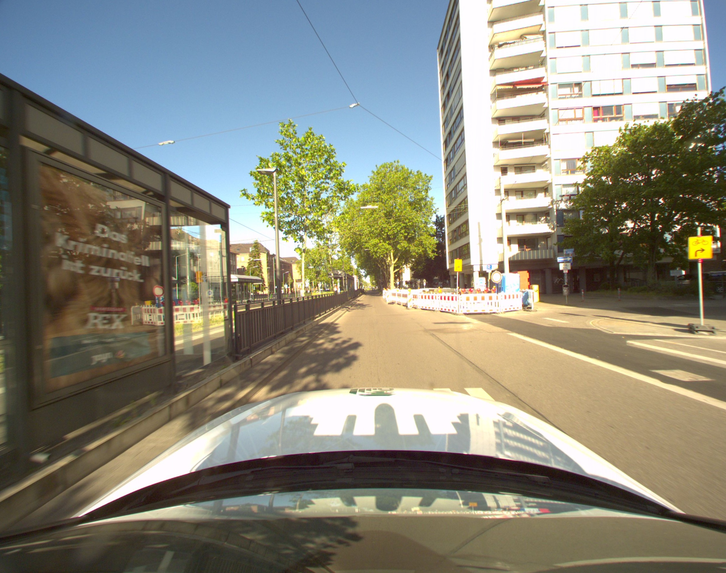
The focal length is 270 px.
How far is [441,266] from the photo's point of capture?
60635mm

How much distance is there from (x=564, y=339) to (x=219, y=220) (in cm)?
874

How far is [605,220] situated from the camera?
2142 centimetres

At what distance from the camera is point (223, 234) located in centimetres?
464

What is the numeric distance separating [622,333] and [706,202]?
62.2 ft

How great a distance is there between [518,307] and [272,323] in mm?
14076

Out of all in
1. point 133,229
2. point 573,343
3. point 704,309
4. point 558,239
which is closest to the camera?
point 133,229

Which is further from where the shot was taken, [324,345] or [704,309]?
[704,309]

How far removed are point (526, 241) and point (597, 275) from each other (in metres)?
11.8

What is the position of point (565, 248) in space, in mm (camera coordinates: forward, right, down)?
(25610, 18596, -3403)

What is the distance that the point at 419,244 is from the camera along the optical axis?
4735cm

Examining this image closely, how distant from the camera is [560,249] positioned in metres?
29.4

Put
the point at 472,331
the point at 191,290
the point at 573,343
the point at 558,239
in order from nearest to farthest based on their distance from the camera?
the point at 573,343 → the point at 472,331 → the point at 558,239 → the point at 191,290

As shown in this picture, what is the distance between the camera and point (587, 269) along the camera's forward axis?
3695cm

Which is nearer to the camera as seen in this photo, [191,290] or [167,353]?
[167,353]

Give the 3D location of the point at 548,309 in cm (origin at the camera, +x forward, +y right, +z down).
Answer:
(1575, 1044, 138)

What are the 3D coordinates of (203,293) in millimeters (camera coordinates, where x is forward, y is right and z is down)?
(3938, -2388, 122)

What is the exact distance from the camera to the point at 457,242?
120 feet

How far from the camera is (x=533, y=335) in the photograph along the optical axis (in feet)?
26.4

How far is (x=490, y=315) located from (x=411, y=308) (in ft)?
20.2

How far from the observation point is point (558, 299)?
21910 millimetres

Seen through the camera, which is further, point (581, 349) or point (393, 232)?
point (393, 232)

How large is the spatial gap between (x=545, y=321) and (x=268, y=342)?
409 inches
